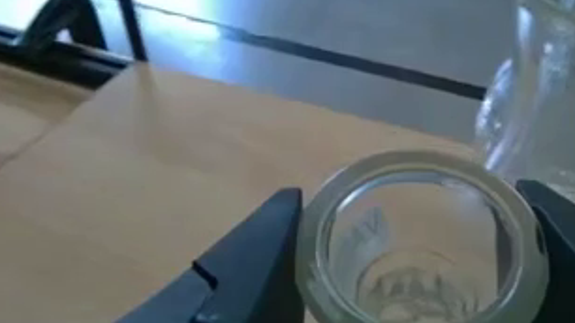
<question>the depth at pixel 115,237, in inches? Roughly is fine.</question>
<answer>11 in</answer>
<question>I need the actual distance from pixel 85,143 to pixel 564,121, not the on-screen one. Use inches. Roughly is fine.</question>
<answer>10 in</answer>
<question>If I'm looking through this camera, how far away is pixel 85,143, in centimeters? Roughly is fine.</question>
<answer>33 cm</answer>
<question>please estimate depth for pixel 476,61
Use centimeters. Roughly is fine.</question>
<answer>200 cm</answer>
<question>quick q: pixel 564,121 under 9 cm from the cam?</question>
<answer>no</answer>
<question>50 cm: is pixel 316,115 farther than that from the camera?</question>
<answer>no</answer>
